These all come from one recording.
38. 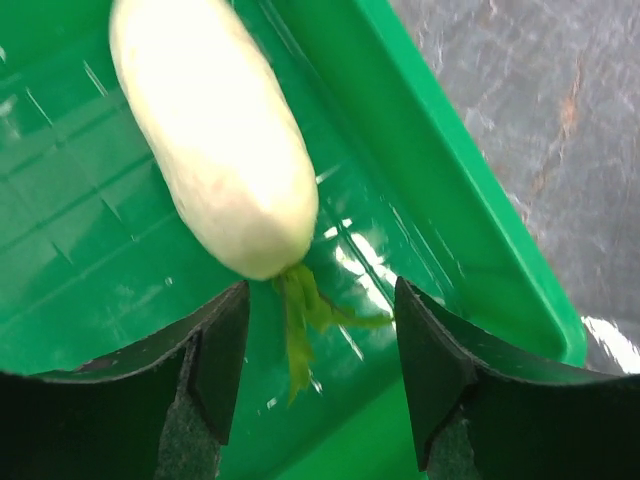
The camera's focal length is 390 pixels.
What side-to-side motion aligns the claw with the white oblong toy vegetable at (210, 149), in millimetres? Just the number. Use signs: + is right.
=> -39
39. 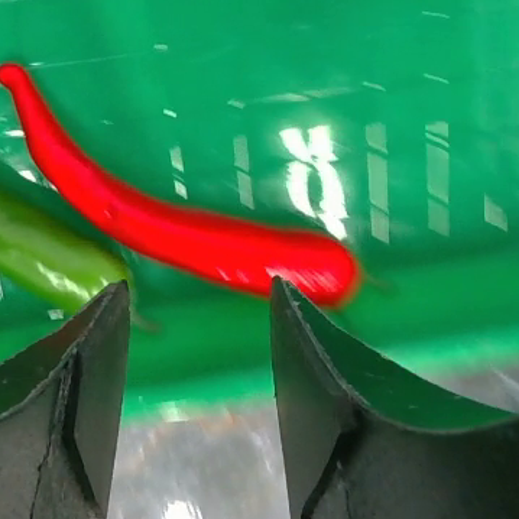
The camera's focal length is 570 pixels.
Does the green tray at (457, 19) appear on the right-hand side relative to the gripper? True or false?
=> True.
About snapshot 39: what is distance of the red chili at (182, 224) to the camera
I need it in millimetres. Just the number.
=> 218
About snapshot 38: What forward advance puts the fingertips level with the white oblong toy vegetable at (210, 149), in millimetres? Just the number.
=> 33
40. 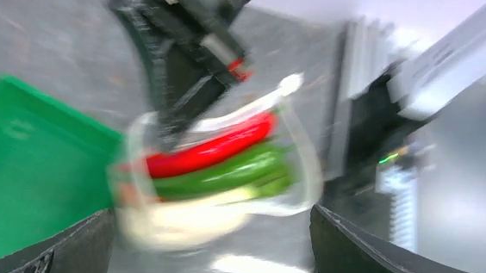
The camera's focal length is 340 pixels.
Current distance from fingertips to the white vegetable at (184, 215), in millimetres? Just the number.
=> 150
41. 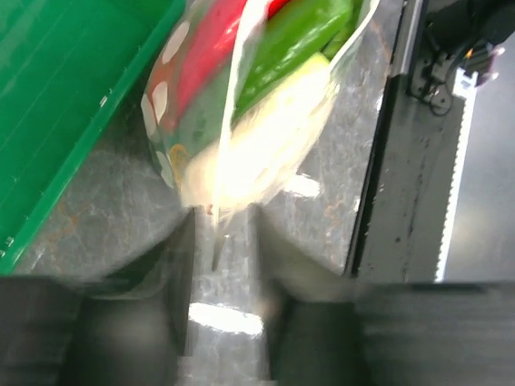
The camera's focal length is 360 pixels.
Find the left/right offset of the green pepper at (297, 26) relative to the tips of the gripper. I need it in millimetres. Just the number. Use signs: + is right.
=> 36
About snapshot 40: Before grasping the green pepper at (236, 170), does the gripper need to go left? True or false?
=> False.
